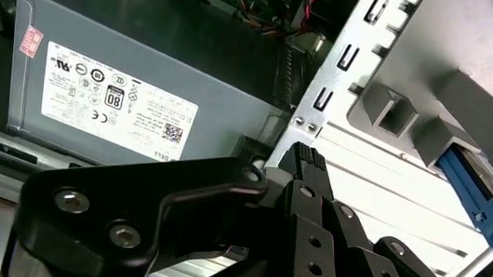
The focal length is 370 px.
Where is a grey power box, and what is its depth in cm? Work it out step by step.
Location: (131, 72)
Opposite edges: (13, 61), (278, 81)
Size in the image = sqrt((278 - 13)^2 + (81 - 61)^2) = 266 px
Real size ≈ 14.0 cm
Depth = focal length * real size / size in the image = 370 * 14.0 / 266 = 19.5 cm
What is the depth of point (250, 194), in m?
0.109
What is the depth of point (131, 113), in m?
0.198
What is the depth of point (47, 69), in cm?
18.6
